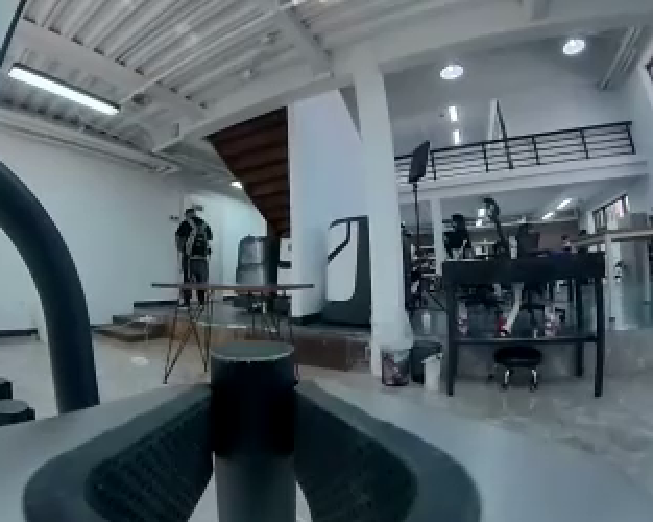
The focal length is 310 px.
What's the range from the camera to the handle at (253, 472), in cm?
11.7

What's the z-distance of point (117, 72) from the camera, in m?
2.261

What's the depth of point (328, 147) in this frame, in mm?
3632

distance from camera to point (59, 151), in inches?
115.7

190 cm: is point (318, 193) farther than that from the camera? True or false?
true

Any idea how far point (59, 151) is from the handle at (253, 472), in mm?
4581

